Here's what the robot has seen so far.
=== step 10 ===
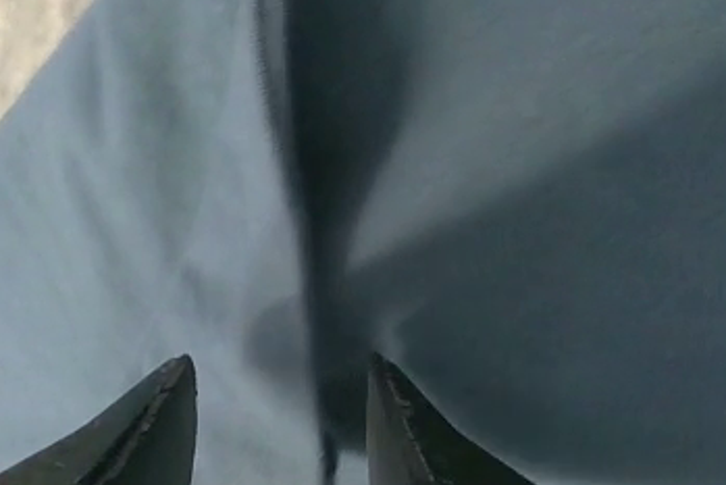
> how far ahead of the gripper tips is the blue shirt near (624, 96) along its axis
15 millimeters.
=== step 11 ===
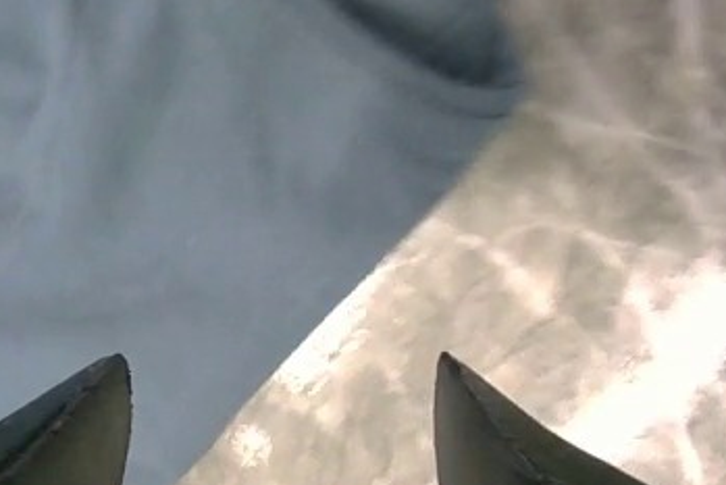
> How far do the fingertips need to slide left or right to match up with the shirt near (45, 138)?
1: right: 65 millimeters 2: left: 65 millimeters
2: left: 65 millimeters
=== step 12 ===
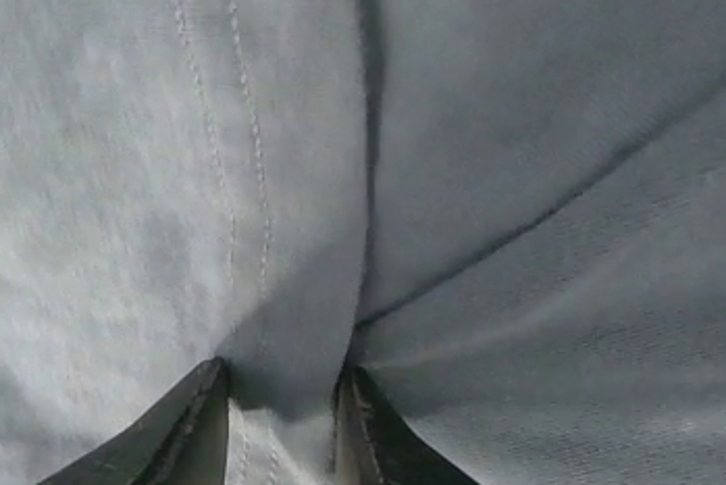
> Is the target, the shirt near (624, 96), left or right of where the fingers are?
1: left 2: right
2: right
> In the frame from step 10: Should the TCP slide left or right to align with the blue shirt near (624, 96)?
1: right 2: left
1: right
